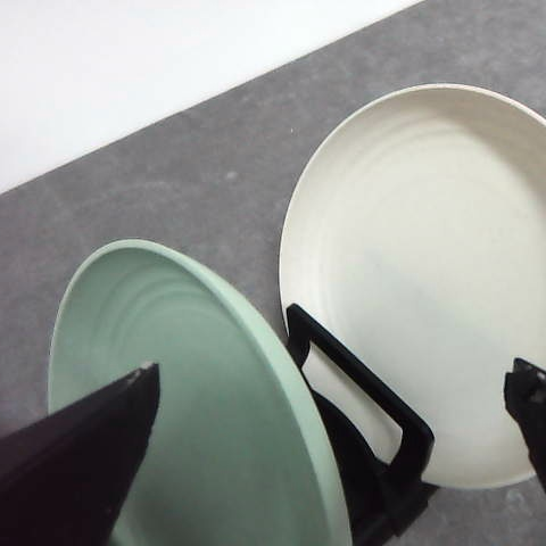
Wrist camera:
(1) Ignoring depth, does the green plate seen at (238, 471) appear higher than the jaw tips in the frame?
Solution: No
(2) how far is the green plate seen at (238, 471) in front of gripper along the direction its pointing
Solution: Approximately 2.2 inches
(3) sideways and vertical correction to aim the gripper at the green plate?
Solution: Left by 1.6 inches; down by 3.1 inches
